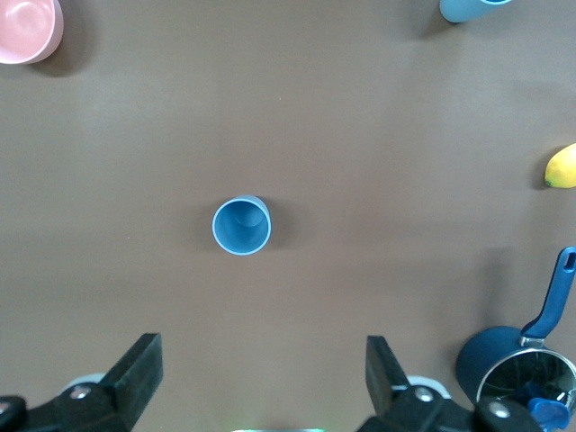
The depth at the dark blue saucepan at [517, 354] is 535 millimeters.
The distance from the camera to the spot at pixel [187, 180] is 557 millimeters.
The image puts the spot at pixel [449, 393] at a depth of 645 millimeters.
